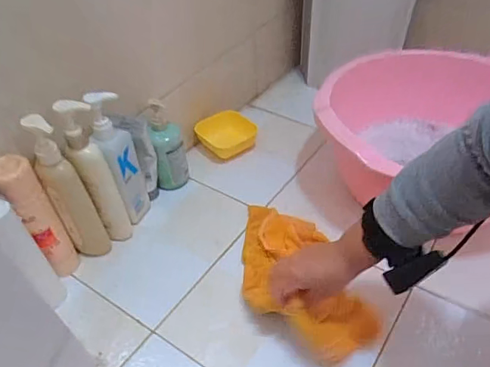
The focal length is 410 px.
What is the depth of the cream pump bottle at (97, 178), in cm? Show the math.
Edges: (67, 99), (117, 241)
Actual size ~ 24.5 cm
Apparent size = sqrt((117 - 67)**2 + (241 - 99)**2) = 151 px
Distance from the camera = focal length * actual size / apparent size = 410 * 24.5 / 151 = 66.5 cm
